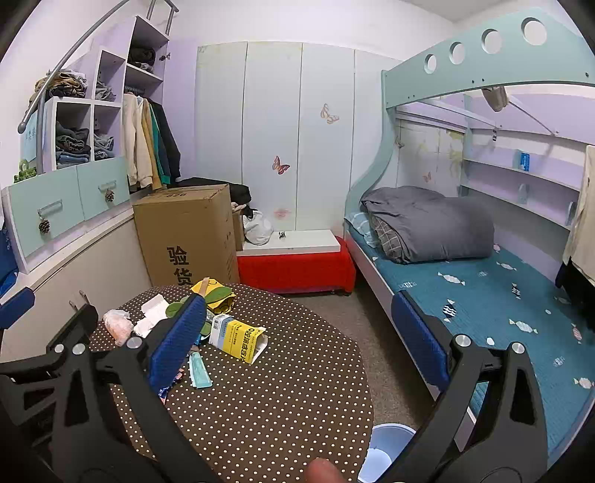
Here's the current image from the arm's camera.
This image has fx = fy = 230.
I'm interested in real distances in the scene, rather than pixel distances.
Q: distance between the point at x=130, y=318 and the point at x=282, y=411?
38.0 cm.
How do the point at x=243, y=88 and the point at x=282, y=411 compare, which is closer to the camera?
The point at x=282, y=411.
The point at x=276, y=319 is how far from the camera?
43.3 cm.
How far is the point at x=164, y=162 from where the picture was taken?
111.0 cm.
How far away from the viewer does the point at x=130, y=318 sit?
37.8 cm.
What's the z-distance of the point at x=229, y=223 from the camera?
119.3 cm.
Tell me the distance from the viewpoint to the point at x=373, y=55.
134.3 cm.
